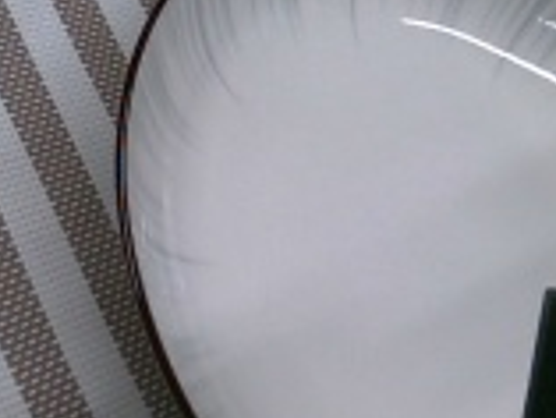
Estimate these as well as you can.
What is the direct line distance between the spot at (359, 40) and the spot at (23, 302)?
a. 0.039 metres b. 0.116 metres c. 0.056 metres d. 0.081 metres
b
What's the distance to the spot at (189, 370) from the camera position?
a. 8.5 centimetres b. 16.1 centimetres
b
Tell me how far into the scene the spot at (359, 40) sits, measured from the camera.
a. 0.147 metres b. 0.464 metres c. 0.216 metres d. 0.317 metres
c
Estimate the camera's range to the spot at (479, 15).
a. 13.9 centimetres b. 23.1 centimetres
b
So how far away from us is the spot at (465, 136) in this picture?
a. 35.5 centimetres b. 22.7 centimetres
b
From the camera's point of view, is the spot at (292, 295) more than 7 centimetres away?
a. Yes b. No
a
